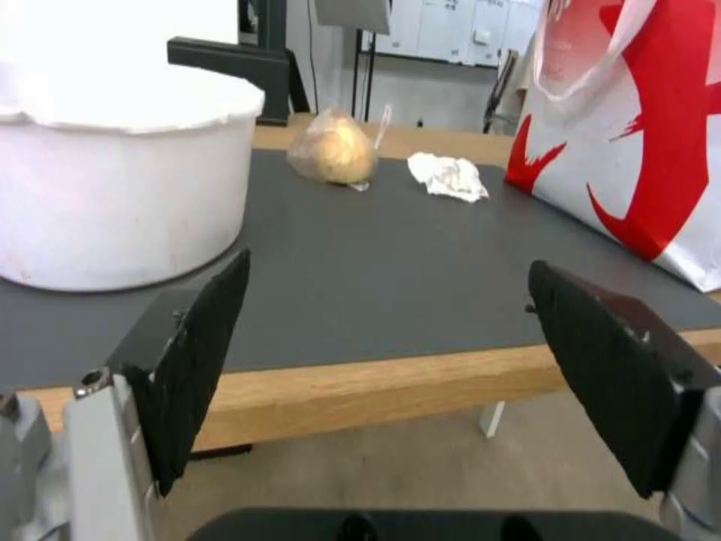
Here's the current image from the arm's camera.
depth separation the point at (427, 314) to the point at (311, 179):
18.5 centimetres
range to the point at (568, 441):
134.5 centimetres
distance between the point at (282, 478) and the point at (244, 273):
106.1 centimetres
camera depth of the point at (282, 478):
106.4 centimetres
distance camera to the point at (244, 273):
12.2 centimetres
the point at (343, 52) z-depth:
295.0 centimetres
